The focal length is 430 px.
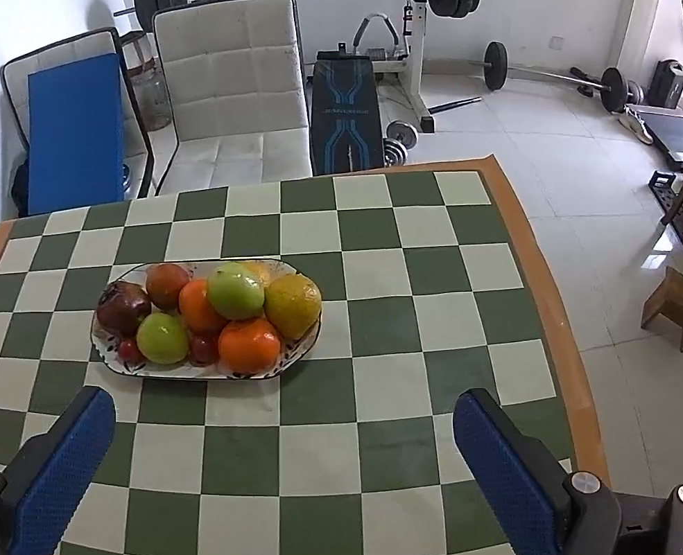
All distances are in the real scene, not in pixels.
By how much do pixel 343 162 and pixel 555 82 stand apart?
5.844ft

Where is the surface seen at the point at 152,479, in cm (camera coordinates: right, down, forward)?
(-18.2, 20.5, 36.3)

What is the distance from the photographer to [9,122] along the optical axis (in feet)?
2.994

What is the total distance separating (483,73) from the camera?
2.230m

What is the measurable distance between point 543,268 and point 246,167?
2.651 feet

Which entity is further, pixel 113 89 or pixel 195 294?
pixel 113 89

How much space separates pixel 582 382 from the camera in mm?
428

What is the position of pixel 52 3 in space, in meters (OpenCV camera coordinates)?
(-0.999, -1.002, 1.034)

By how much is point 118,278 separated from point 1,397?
22.5 cm

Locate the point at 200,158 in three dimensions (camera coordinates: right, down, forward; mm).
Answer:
(-383, -331, 1103)

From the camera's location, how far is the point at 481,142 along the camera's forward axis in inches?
72.05

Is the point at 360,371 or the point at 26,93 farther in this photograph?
the point at 26,93

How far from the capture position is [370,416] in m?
0.414

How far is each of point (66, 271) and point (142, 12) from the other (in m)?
1.382

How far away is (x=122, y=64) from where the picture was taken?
935mm

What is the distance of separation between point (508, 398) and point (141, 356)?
0.397 meters

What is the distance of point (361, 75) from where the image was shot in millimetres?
1767

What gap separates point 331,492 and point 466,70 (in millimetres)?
2436

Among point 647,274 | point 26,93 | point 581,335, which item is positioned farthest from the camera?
point 647,274

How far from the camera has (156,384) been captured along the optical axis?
42.4 cm

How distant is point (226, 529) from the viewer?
0.341 metres

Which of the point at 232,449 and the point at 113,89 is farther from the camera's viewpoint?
the point at 113,89

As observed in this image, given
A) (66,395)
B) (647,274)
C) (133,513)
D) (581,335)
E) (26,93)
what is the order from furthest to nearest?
(647,274)
(581,335)
(26,93)
(66,395)
(133,513)
